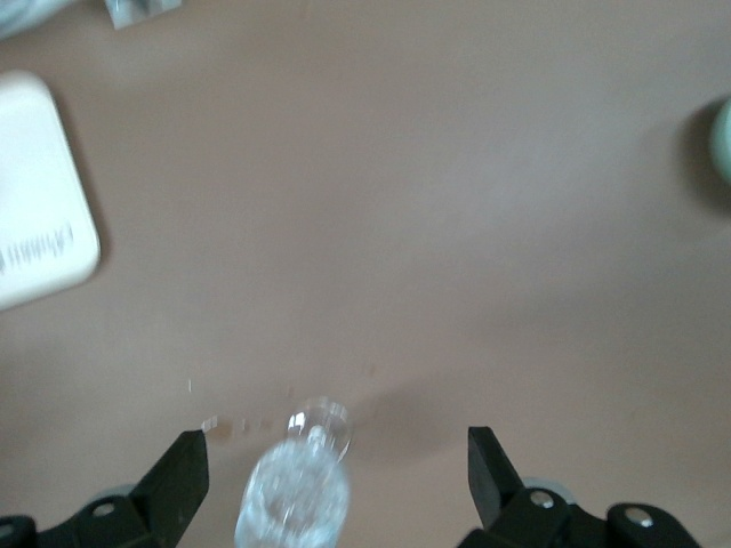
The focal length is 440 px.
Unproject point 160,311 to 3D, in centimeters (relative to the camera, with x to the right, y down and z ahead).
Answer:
(-22.8, 3.9, 48.3)

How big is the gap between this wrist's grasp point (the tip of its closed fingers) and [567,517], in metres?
0.086

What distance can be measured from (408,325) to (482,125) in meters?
0.235

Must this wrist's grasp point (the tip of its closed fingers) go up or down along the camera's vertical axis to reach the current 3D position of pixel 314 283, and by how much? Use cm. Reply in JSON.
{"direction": "up", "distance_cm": 5.1}

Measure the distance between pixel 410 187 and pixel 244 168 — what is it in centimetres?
18.3

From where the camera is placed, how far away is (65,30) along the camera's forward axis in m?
0.490

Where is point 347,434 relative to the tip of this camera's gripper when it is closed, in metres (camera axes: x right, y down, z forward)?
(-0.011, 0.112, 0.314)

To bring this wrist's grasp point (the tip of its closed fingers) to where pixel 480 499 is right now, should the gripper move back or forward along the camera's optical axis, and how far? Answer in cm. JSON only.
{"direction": "back", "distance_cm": 3.0}

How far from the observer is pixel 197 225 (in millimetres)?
484

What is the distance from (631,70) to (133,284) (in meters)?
0.597

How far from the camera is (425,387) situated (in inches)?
18.83

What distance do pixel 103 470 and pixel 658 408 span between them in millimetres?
610

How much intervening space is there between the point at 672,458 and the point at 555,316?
199mm

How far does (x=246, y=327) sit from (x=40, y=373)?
23.5 centimetres

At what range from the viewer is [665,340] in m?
0.476

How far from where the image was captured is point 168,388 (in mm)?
481

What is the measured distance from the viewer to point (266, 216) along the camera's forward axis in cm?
48.4

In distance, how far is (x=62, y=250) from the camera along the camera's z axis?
481 millimetres

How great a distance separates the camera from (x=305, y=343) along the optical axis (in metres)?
0.481

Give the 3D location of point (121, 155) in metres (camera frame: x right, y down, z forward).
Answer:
(-0.273, -0.133, 0.486)

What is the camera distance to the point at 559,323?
47.8 centimetres

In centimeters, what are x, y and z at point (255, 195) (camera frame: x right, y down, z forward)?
(-12.4, -8.8, 48.4)
